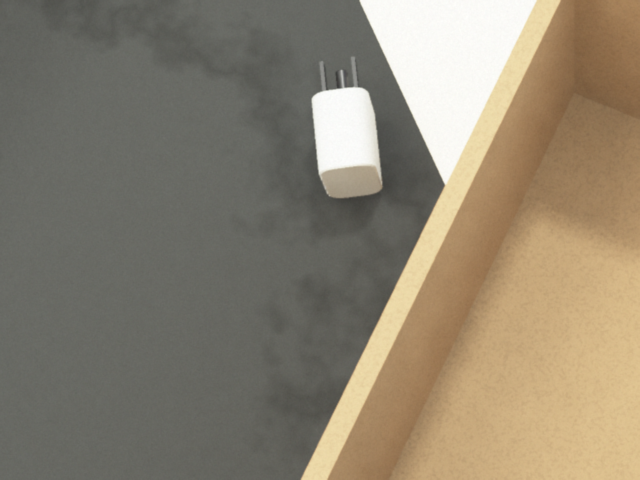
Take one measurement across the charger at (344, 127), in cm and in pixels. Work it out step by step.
Physical size ≈ 5.2 cm
Endpoints: (338, 70), (352, 196)
Size in the image = sqrt((352 - 338)^2 + (196 - 70)^2) = 127 px
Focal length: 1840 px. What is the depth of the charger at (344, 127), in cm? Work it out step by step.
Distance from the camera = focal length * physical size / size in the image = 1840 * 5.2 / 127 = 75.3 cm
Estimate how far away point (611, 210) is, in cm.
72.3
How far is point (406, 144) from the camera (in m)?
0.746
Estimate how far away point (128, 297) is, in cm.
74.3
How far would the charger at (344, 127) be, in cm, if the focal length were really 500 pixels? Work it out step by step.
Distance from the camera = focal length * physical size / size in the image = 500 * 5.2 / 127 = 20.5 cm
